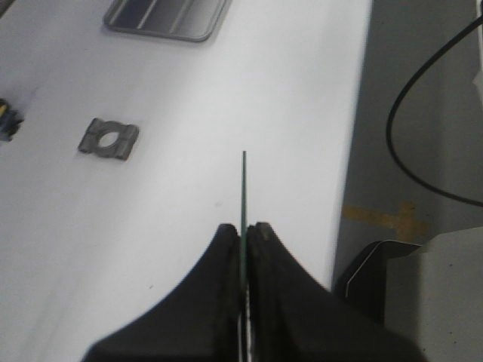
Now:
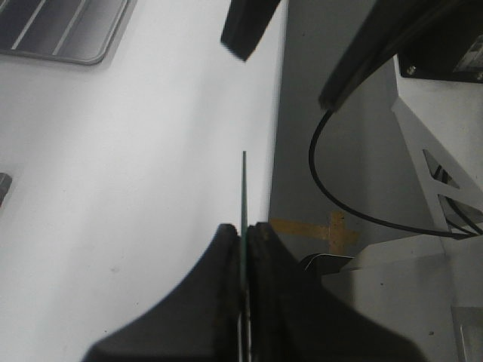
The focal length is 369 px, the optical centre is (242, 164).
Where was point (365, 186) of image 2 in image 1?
[440, 178]
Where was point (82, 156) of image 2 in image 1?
[193, 115]
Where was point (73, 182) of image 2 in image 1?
[186, 135]
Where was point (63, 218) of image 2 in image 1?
[179, 162]
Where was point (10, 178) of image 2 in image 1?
[138, 129]
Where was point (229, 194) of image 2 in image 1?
[313, 152]
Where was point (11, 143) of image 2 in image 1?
[139, 103]
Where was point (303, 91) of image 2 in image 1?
[379, 79]
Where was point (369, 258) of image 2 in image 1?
[439, 246]
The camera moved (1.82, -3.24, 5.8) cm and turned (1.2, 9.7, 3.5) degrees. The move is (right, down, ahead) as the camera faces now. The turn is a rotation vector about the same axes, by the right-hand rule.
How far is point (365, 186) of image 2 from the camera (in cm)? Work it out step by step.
Match in image 1: (440, 178)
Lens distortion: small
Without the rotation = (440, 178) rotated by (-1.2, -9.7, -3.5) degrees = (366, 175)
Shift in y = 175 − 186 = -11 px
Pixels from centre = 175 − 164 = 11 px
Depth = (focal length × move down − pixels from centre × move ahead) ÷ shift = (369 × (-3.24) − 11 × 5.8) ÷ (-11) = (-1195.56 − 63.8) ÷ (-11) = -1259.36 ÷ (-11) = 114.5 cm
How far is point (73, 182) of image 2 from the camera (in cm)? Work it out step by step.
Match in image 1: (186, 135)
Lens distortion: small
Without the rotation = (186, 135) rotated by (-1.2, -9.7, -3.5) degrees = (118, 147)
Shift in x = 118 − 73 = 45 px
Pixels from centre = 118 − 242 = -124 px
Depth = (focal length × move right − pixels from centre × move ahead) ÷ shift = (369 × 1.82 − (-124) × 5.8) ÷ 45 = (671.58 − (-719.2)) ÷ 45 = 1390.78 ÷ 45 = 30.9 cm
